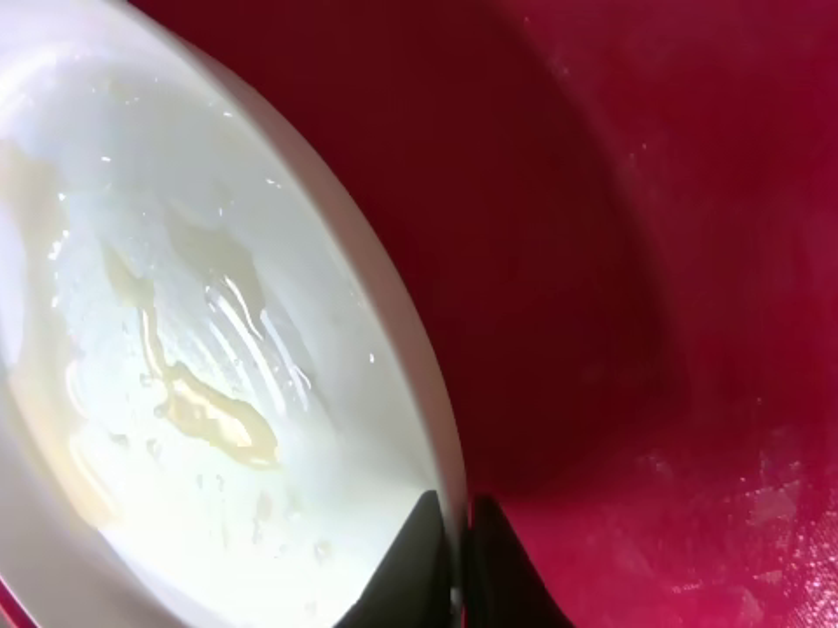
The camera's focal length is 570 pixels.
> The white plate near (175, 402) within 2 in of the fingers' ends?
no
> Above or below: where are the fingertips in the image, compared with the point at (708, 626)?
above
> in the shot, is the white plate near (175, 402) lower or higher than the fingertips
higher
